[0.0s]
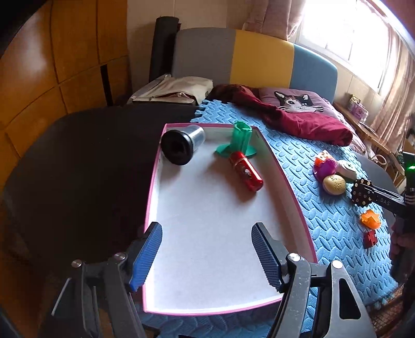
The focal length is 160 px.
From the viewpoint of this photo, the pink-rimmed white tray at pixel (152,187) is 193 millimetres away.
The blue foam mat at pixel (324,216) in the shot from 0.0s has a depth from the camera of 215 millimetres.
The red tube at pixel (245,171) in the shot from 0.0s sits 234 millimetres from the camera.
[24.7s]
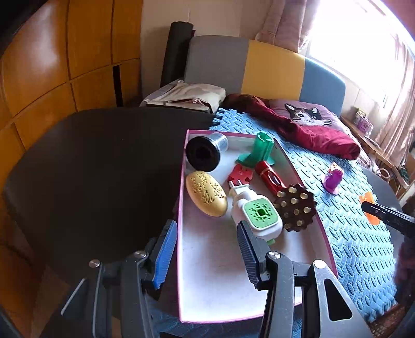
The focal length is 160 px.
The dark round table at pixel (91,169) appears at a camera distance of 273 millimetres.
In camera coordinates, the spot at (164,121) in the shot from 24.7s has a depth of 418 millimetres.
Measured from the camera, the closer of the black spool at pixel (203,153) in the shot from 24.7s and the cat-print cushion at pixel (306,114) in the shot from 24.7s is the black spool.
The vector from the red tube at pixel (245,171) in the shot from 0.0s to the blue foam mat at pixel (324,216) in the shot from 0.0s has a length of 163 millimetres.
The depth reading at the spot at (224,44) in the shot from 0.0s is 692 millimetres.
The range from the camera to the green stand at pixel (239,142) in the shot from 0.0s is 257 millimetres.
